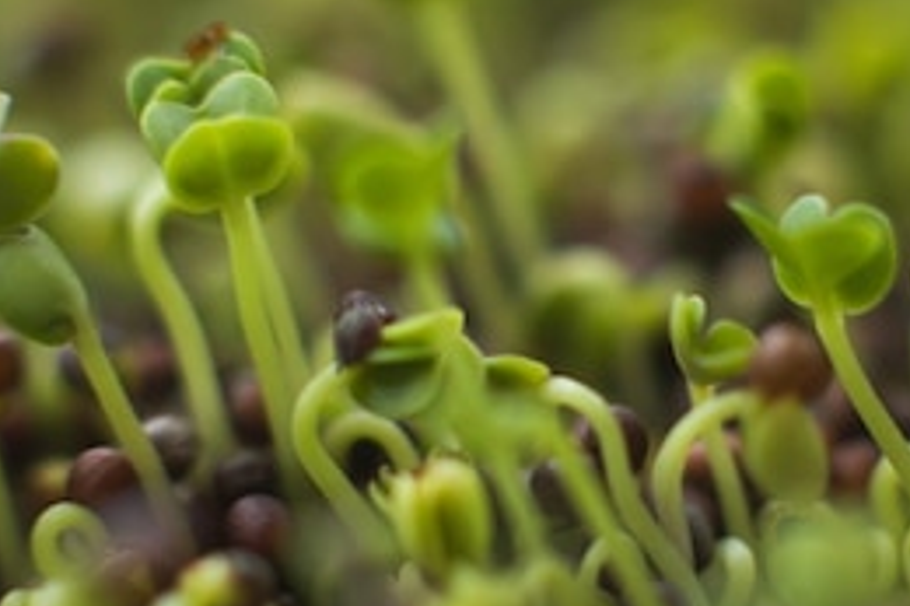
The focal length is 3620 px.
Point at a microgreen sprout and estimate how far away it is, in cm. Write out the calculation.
Position in the image: (71, 320)
Edges: (1, 236), (190, 530)
Size in the image = √((190 - 1)² + (530 - 236)²) = 350 px
Actual size ≈ 1.1 cm
Depth = focal length × actual size / size in the image = 3620 × 1.1 / 350 = 11.4 cm
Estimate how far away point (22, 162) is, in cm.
11.7
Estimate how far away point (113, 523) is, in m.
0.120
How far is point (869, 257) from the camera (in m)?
0.113
